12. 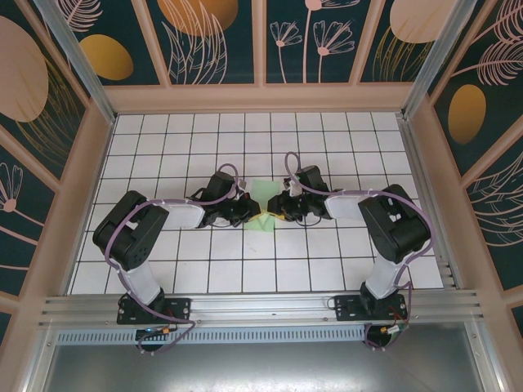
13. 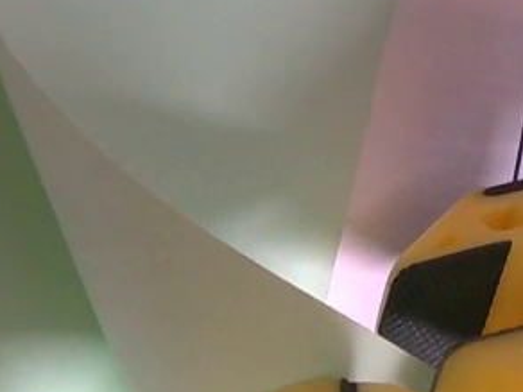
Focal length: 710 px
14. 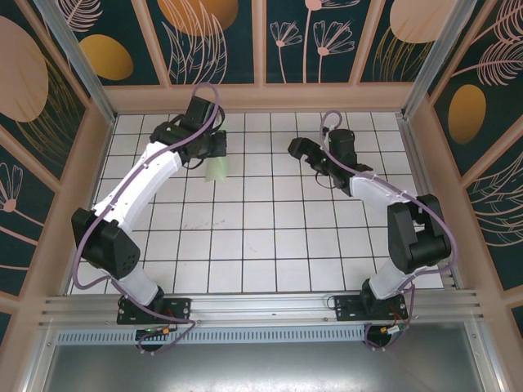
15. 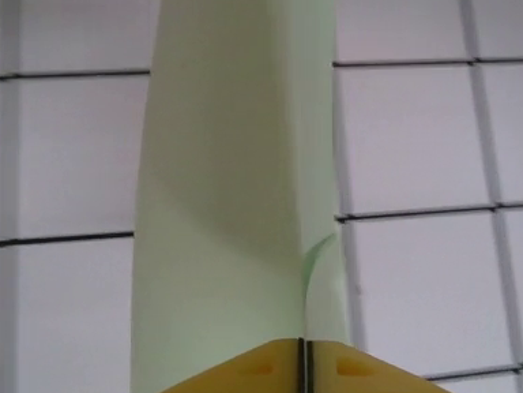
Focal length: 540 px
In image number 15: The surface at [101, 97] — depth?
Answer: 0.334m
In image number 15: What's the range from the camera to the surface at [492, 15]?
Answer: 0.359m
